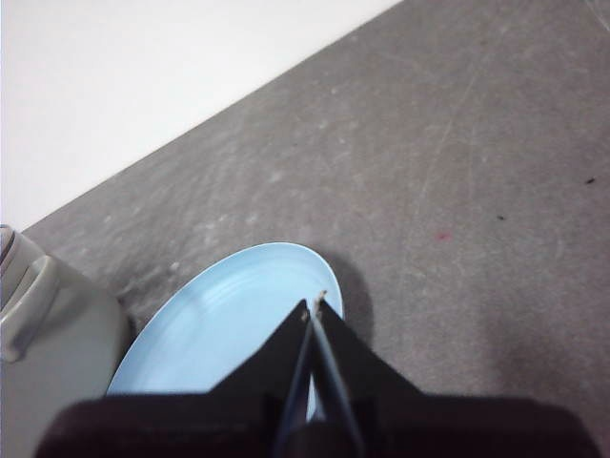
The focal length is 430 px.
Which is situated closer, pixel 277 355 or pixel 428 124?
pixel 277 355

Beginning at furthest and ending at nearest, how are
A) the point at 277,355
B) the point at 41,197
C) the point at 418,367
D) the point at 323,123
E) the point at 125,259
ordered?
1. the point at 41,197
2. the point at 125,259
3. the point at 323,123
4. the point at 418,367
5. the point at 277,355

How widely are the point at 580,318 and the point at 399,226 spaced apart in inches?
5.32

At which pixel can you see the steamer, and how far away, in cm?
(49, 324), 29.7 cm

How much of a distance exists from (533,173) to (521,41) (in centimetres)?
18.6

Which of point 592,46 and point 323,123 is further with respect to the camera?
point 323,123

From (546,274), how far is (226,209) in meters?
0.348

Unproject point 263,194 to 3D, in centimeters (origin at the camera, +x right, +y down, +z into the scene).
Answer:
(-5.4, -3.7, 47.1)

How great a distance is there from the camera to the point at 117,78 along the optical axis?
0.761 m

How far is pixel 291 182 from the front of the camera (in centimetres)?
45.4

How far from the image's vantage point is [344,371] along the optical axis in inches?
3.38

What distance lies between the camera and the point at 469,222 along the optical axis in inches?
11.19

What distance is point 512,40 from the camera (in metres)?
0.411

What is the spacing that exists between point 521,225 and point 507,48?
0.229m

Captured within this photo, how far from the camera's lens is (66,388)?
29.9cm

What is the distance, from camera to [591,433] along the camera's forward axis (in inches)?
6.83

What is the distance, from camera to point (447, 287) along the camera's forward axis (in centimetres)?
25.9

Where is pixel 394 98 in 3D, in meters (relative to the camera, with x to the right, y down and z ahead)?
(0.086, -0.137, 0.458)

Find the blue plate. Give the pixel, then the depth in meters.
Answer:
(219,324), 0.348 meters
